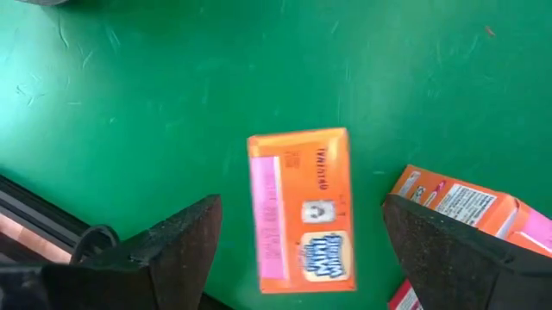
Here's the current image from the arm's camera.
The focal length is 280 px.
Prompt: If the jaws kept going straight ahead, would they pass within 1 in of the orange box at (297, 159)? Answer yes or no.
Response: Yes.

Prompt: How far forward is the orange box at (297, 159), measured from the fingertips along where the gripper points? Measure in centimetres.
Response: About 1.3 cm along the axis.

